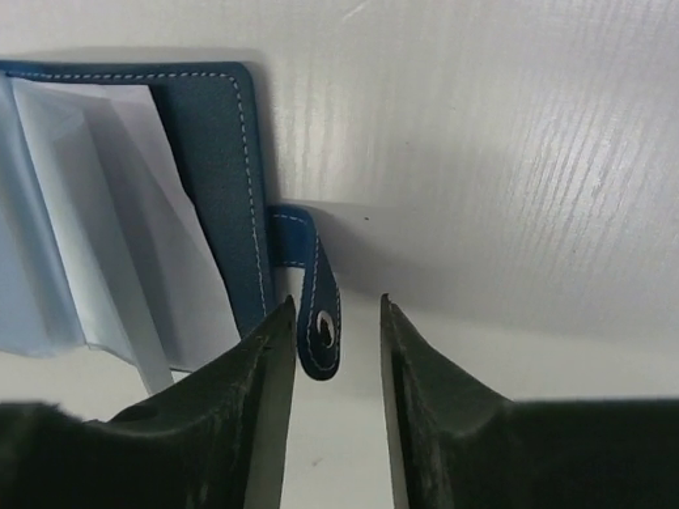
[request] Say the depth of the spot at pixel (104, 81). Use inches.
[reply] 5 in
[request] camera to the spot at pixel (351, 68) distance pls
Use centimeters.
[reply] 13 cm
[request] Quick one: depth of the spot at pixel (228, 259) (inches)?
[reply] 6 in
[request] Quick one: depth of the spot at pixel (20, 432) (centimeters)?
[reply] 3 cm
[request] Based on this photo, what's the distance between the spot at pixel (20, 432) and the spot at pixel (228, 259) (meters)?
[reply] 0.12 m
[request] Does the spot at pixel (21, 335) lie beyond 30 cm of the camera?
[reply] No
